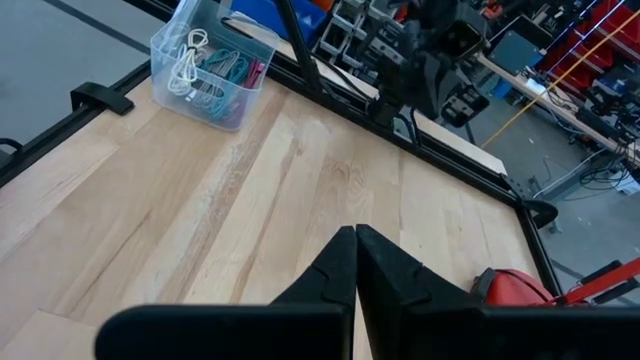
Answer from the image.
**Along the viewing direction, how far away is the spot at pixel (499,70)?**
Estimated at 2076 millimetres.

**I'd like to know which is nearer the camera: the spot at pixel (18,284) or the spot at pixel (526,157).**
The spot at pixel (18,284) is closer.

**As seen in the photo, which lies farther from the camera: the spot at pixel (372,151) or the spot at pixel (212,138)?**
The spot at pixel (372,151), I'd say.

